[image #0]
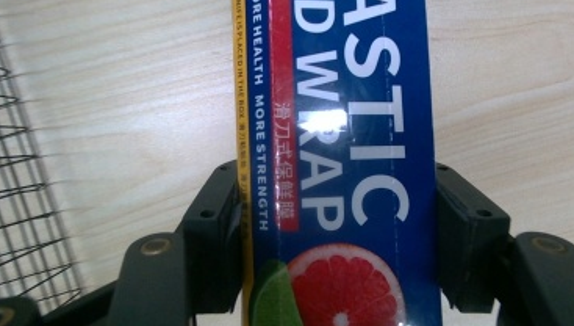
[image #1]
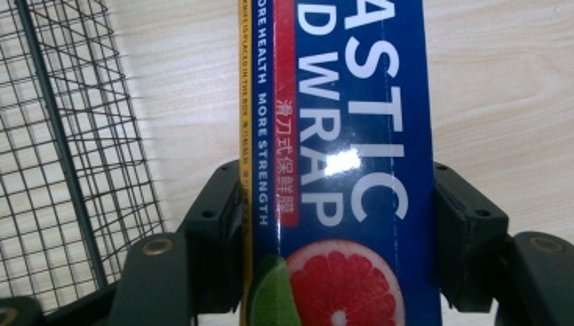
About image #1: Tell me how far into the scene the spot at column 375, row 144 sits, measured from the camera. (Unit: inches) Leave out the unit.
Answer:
3.3
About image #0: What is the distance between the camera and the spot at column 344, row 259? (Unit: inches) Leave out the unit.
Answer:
3.0
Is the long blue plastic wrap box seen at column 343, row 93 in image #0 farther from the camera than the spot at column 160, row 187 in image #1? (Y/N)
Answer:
N.
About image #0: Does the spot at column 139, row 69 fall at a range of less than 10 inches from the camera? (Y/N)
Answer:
Y.
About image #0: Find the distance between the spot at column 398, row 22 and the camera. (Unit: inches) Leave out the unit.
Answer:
3.4
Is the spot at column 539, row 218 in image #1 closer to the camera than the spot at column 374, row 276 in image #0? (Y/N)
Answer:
N.
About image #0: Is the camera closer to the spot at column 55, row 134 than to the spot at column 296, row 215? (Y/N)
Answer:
N.
